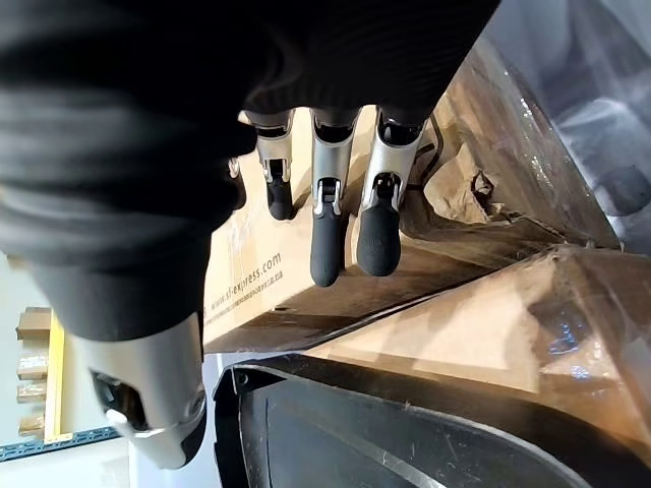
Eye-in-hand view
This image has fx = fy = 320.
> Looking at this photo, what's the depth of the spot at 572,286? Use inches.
4.5 inches
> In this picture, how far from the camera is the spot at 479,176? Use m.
0.120 meters
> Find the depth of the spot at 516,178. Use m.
0.137 meters
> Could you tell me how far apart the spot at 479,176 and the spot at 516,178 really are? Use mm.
30 millimeters
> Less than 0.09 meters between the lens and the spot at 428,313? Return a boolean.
false
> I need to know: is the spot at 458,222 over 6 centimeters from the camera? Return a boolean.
true
